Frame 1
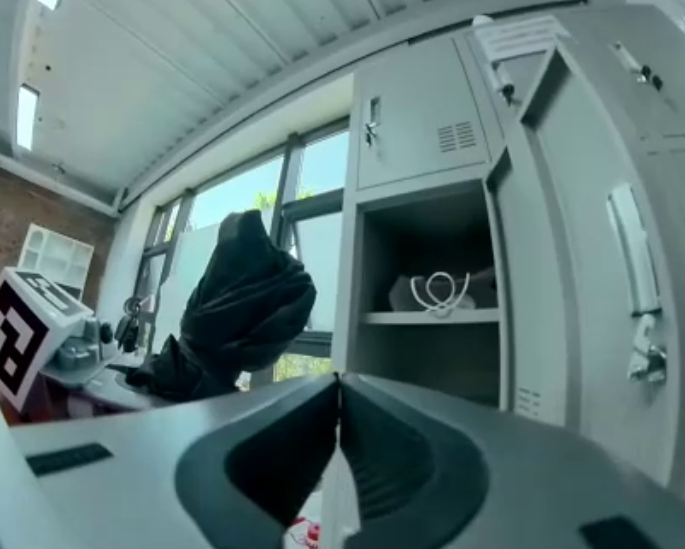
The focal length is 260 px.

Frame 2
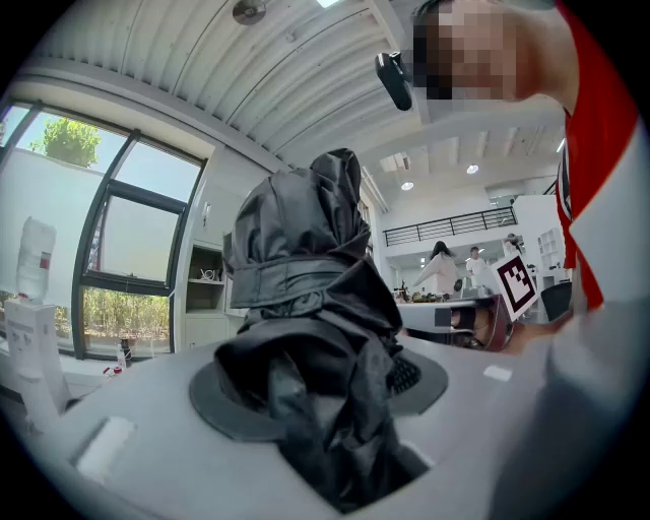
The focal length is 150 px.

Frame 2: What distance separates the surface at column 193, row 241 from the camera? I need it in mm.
768mm
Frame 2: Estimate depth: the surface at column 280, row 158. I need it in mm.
1960mm
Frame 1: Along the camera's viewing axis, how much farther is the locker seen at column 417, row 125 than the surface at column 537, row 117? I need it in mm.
243mm
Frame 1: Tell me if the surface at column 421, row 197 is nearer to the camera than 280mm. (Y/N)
N
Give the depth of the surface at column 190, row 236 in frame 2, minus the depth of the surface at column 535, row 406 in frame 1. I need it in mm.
517mm
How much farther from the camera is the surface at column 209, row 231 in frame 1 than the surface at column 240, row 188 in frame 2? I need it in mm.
650mm
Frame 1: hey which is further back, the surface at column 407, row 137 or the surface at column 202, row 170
the surface at column 202, row 170
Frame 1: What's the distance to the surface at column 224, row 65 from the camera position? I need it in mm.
1487mm
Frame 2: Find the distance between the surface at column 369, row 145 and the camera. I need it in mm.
1735mm
